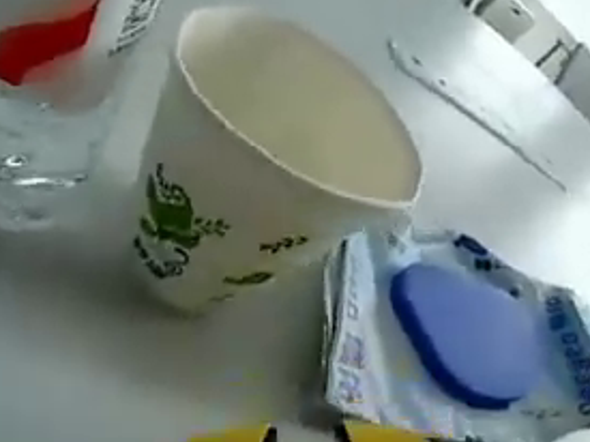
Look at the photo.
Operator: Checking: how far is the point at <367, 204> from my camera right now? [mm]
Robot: 100
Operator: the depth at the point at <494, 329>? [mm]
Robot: 215
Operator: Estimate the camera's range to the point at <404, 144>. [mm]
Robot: 126
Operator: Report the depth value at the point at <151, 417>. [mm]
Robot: 121
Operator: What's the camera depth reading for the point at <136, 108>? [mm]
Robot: 189
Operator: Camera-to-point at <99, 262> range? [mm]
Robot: 141
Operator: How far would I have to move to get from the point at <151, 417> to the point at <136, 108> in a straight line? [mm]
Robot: 131
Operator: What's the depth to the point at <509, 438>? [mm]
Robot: 176
